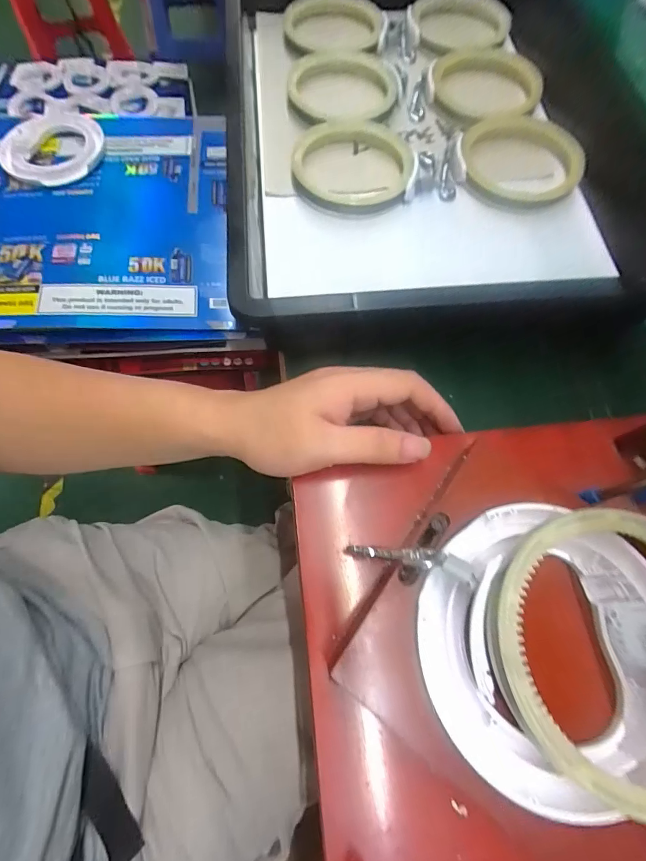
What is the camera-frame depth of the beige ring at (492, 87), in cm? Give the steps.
Edge pixels: (429, 94), (540, 74)
Real span parallel to the image plane ≈ 13.0 cm
Span in the image = √((540 - 429)² + (94 - 74)²) = 113 px
Focal length ≈ 390 px
Distance from the camera = focal length · real span / span in the image = 390 · 13.0 / 113 = 44.9 cm
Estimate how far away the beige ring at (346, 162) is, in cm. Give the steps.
Edge pixels: (291, 168), (416, 168)
Real span parallel to the image plane ≈ 13.0 cm
Span in the image = 416 - 291 = 125 px
Distance from the camera = focal length · real span / span in the image = 390 · 13.0 / 125 = 40.6 cm
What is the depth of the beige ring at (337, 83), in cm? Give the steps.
Edge pixels: (287, 90), (400, 84)
Real span parallel to the image plane ≈ 12.9 cm
Span in the image = √((400 - 287)² + (90 - 84)²) = 113 px
Distance from the camera = focal length · real span / span in the image = 390 · 12.9 / 113 = 44.5 cm
